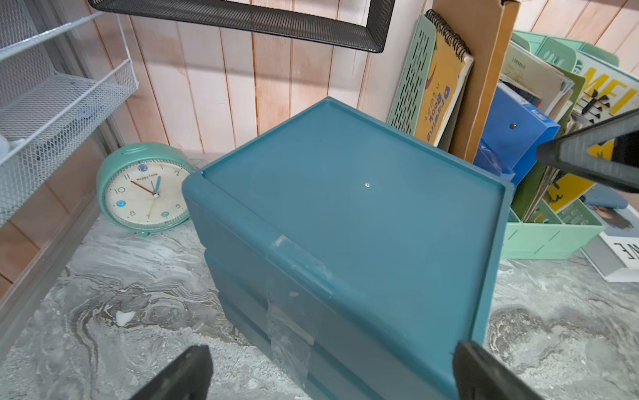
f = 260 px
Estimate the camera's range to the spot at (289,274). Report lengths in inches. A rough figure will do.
6 in
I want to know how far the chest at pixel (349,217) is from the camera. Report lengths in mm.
176 mm
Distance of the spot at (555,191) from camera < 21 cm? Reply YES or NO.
NO
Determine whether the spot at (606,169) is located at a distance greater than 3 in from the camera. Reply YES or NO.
YES
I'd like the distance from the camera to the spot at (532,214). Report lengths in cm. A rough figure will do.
44 cm
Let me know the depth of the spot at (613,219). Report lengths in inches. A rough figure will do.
19 in
